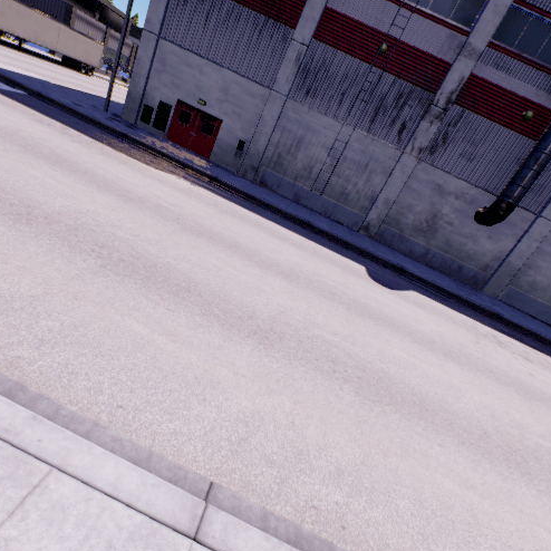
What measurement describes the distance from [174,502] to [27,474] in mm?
1157

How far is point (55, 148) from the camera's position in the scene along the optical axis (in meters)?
11.2

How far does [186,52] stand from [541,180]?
804 inches

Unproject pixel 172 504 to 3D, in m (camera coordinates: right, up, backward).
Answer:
(-0.86, -1.90, -2.84)

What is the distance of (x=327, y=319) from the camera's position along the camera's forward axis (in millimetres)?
8558

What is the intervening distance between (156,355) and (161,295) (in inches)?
65.5

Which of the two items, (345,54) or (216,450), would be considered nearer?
(216,450)

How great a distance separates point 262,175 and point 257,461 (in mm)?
19518

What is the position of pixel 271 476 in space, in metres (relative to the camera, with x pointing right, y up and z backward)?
(-0.05, -2.24, -3.89)

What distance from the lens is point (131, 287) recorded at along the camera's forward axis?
6.01 meters

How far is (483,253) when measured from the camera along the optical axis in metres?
21.3

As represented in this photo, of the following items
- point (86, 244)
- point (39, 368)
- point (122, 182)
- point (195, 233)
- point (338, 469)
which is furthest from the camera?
point (122, 182)

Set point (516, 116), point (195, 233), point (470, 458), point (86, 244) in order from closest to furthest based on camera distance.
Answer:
point (470, 458), point (86, 244), point (195, 233), point (516, 116)

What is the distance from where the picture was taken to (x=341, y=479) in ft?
14.2

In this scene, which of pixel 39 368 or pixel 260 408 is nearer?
pixel 39 368

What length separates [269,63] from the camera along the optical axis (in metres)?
19.9

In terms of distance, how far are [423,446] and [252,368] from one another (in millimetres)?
2971

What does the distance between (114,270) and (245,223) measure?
24.4 feet

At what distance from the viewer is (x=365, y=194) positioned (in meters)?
21.3

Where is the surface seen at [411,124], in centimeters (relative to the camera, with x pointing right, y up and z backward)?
(719, 806, -1991)

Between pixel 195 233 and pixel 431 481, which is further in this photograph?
pixel 195 233

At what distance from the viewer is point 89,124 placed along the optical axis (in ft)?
56.2

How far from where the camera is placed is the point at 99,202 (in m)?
8.81
